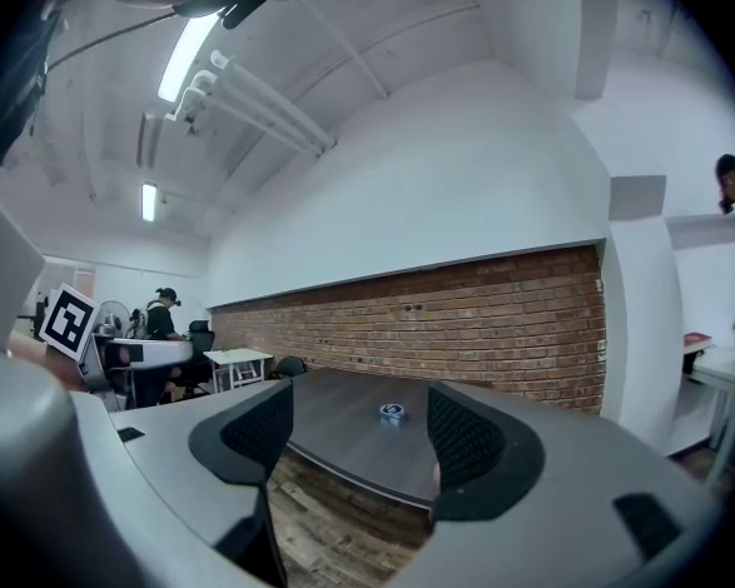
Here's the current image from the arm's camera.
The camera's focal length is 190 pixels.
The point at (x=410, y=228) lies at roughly 1.1m from the camera.
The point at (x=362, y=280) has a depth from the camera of 1.4m.
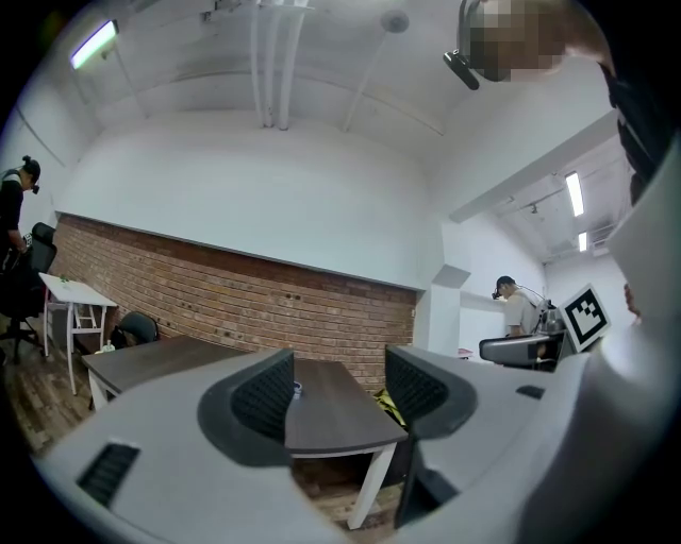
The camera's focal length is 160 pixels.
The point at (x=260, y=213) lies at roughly 1.0m from the camera.
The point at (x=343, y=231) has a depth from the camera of 1.2m.
